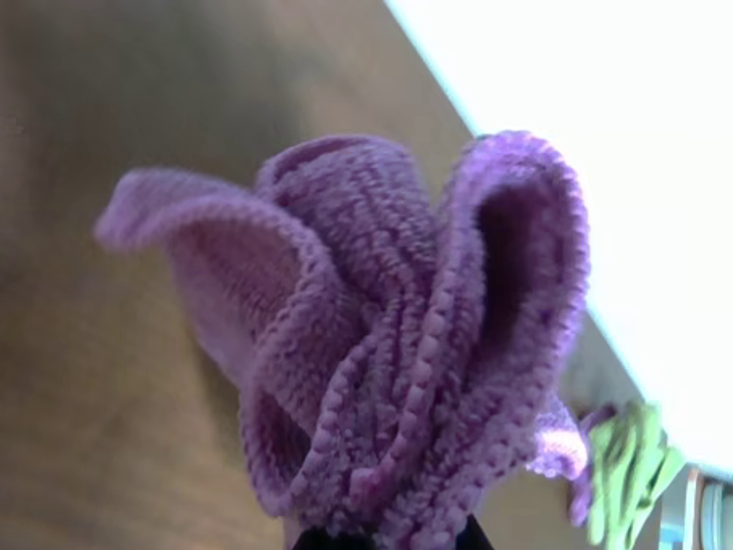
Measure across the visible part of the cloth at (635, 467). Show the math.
True size ≈ 15.5 cm
Edge pixels: (633, 543), (638, 403)
Apparent size = √((638 - 633)² + (543 - 403)²) = 140 px
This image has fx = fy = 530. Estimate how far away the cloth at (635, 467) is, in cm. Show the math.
Depth = focal length × true size / apparent size = 530 × 15.5 / 140 = 58.7 cm
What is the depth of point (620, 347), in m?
0.73
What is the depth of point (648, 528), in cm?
85.0
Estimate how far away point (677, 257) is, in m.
0.52
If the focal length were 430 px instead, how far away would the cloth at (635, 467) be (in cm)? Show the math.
Depth = focal length × true size / apparent size = 430 × 15.5 / 140 = 47.6 cm
